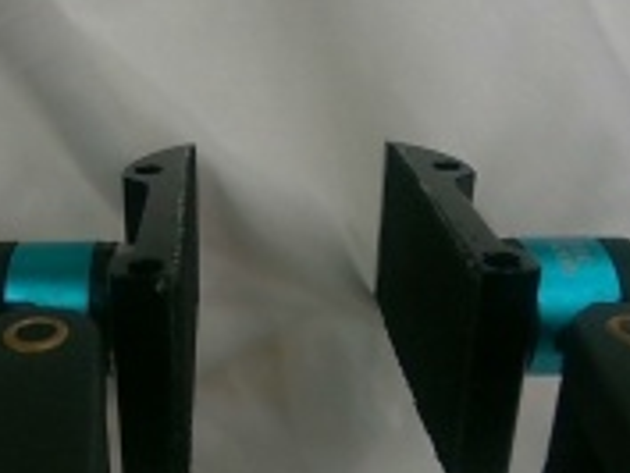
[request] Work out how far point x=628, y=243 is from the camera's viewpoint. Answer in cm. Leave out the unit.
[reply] 8.9
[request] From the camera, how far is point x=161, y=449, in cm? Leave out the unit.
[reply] 8.4
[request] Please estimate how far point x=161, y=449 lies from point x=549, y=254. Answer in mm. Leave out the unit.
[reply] 47
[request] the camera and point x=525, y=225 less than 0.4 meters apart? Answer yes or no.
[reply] Yes
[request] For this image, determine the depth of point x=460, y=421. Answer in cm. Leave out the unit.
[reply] 8.8
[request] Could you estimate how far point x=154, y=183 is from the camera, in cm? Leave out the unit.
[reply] 9.8
